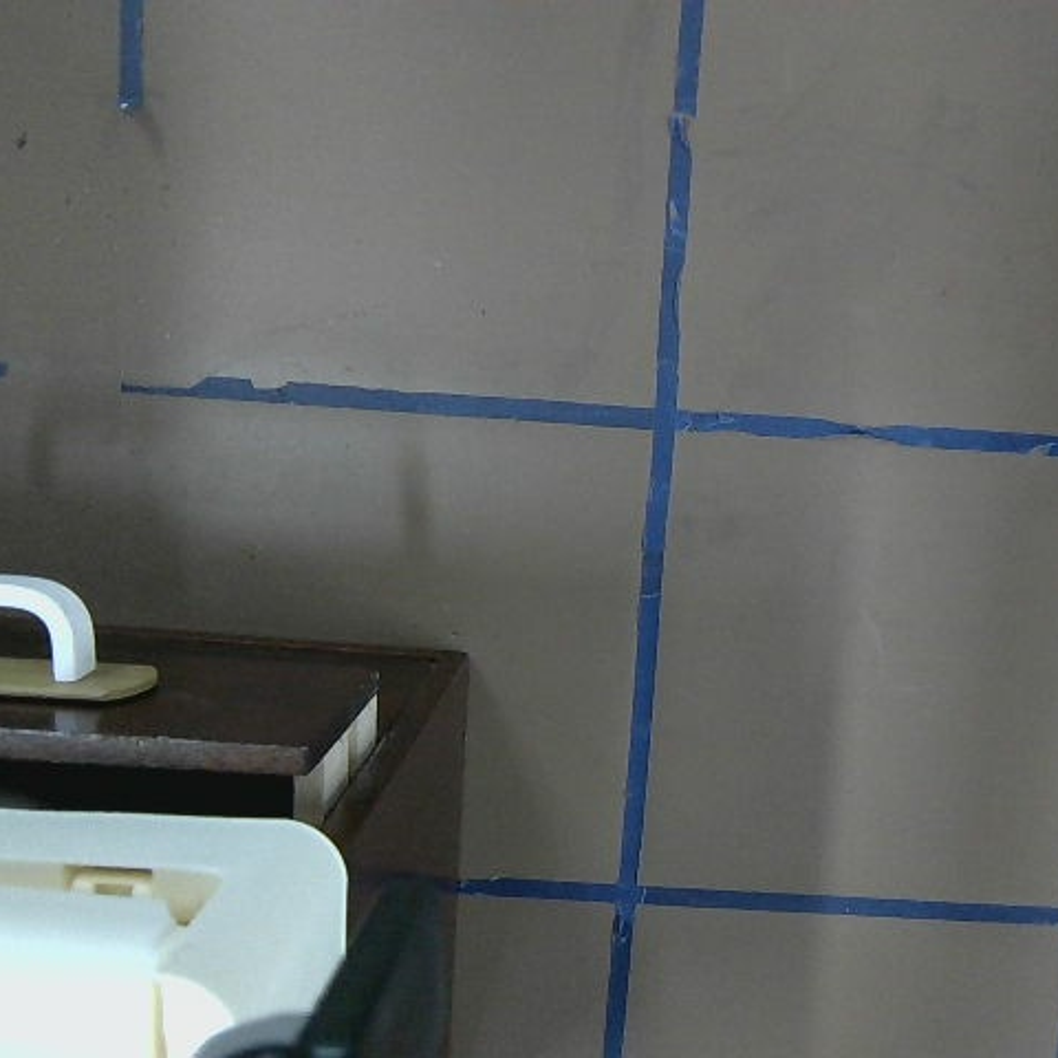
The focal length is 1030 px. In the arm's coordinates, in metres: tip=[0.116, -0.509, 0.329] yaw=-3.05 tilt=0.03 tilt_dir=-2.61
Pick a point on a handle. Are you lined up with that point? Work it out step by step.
Handle: at (49, 600)
Spot straight below the gripper: (676, 582)
Error right in the image ≈ -0.225 m
Error up in the image ≈ 0.018 m
Image right, in the arm's axes = (cos(yaw), sin(yaw)) = (cos(-3.05), sin(-3.05)) = (-0.996, -0.091)
Image up, in the arm's axes = (-sin(yaw), cos(yaw)) = (0.091, -0.996)
Move = error right × image right + error up × image up = -0.225 × (-0.996, -0.091) + 0.018 × (0.091, -0.996) = (0.226, 0.003) m
Goal = tip + move = (0.116, -0.509) + (0.226, 0.003) = (0.342, -0.506) m
Distance to move = √(0.226² + 0.003²) = 0.226 m
Lined up (within 0.02 m)? 0.226 ≥ 0.02, so no
